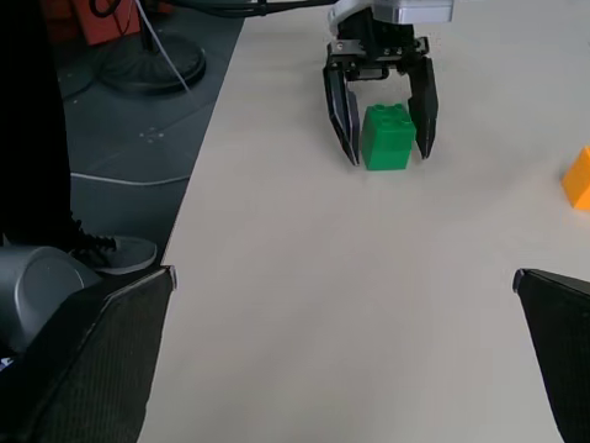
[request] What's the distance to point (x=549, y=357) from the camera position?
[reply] about 8.4 centimetres
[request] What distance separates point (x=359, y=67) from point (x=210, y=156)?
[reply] about 12.8 centimetres
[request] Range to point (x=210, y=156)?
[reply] about 37.0 centimetres
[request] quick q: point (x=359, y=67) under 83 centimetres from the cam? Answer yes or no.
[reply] yes
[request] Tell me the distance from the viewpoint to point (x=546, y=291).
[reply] about 8.6 centimetres
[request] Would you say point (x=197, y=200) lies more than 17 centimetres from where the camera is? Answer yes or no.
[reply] yes
